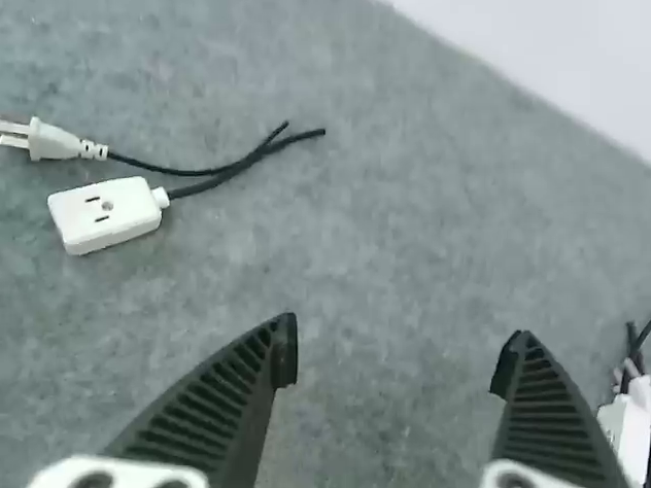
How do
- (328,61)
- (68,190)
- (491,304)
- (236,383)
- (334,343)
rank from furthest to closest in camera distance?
1. (328,61)
2. (491,304)
3. (334,343)
4. (68,190)
5. (236,383)

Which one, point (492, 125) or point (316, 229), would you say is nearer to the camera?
point (316, 229)

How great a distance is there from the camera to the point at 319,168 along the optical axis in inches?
14.26

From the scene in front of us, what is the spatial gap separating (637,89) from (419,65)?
9.56 inches

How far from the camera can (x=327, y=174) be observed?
36.2cm

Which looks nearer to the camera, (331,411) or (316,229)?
(331,411)

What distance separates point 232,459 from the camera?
8.3cm

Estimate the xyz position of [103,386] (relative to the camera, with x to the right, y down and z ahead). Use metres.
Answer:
(-0.114, 0.073, 0.241)

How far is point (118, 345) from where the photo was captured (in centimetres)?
25.3

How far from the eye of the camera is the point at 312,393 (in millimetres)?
283

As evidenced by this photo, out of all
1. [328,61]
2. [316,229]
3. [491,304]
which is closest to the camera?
[316,229]

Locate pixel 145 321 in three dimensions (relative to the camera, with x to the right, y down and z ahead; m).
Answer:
(-0.101, 0.044, 0.263)

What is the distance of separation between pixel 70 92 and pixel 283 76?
0.161 meters

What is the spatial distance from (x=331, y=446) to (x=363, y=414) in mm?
28

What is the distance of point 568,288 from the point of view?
0.397 m

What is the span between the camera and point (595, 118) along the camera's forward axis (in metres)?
0.525

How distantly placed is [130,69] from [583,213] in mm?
412

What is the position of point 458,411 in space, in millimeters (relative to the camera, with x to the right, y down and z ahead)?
(88, 111, 313)

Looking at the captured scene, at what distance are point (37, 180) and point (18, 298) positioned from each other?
0.077 meters

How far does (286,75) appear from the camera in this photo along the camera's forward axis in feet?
1.283

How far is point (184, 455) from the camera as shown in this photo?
0.082 m

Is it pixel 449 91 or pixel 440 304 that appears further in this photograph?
pixel 449 91

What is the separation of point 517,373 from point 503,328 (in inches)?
10.47
